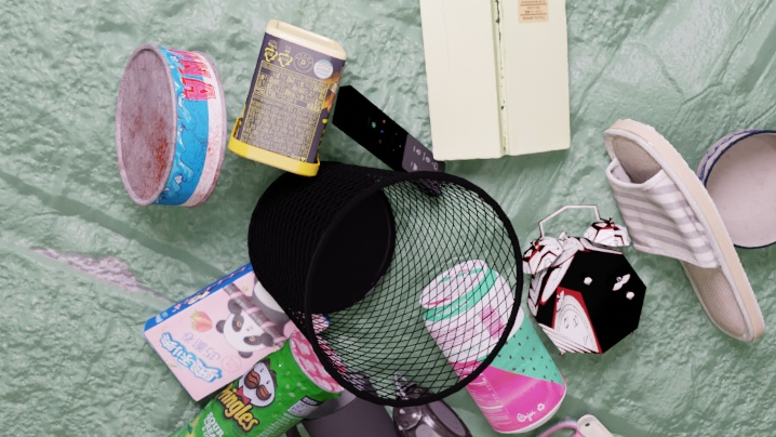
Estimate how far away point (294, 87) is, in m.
0.795
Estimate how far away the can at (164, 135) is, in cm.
82.1
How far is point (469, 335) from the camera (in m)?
0.935
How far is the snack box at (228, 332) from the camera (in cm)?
95.3
